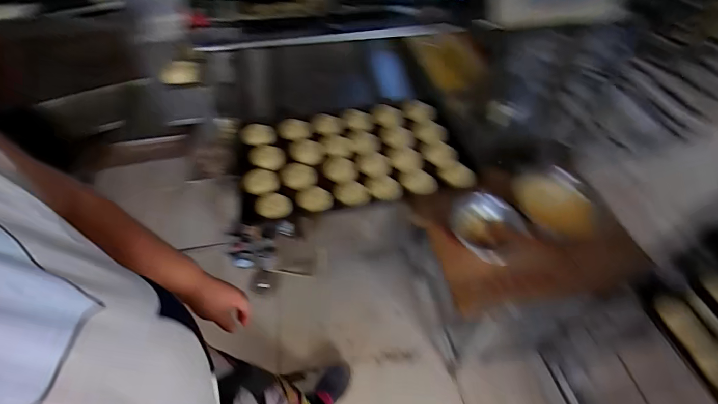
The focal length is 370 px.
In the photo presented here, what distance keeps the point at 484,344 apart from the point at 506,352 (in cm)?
7.0

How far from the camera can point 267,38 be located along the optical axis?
104.6cm

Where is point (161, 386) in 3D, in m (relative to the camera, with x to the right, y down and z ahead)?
(-0.128, 0.119, 0.242)

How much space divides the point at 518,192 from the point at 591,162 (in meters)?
1.072

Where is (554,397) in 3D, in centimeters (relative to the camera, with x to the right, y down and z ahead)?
(60.1, 59.9, 114.9)

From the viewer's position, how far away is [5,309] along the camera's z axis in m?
0.188

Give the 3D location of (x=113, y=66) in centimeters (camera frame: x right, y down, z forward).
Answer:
(-117.9, -65.0, 180.0)

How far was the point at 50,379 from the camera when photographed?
0.640 feet

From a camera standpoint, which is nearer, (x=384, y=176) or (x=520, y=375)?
(x=384, y=176)

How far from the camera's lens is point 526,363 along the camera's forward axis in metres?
1.199

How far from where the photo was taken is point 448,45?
1171 mm

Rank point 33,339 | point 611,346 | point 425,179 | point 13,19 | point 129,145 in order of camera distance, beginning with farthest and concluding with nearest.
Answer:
1. point 129,145
2. point 13,19
3. point 611,346
4. point 425,179
5. point 33,339

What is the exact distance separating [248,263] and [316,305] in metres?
0.344

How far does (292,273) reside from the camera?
1.491 m

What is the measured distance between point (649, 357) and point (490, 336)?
1.458 feet

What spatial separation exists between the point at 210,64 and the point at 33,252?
1.014m

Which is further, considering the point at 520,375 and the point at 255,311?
the point at 255,311

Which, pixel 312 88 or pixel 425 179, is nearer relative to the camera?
pixel 425 179

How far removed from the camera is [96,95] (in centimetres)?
194.8

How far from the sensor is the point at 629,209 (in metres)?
1.815

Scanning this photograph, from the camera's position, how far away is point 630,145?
5.765 feet

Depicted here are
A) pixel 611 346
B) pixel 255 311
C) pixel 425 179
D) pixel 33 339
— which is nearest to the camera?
pixel 33 339

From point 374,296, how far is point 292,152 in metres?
0.646
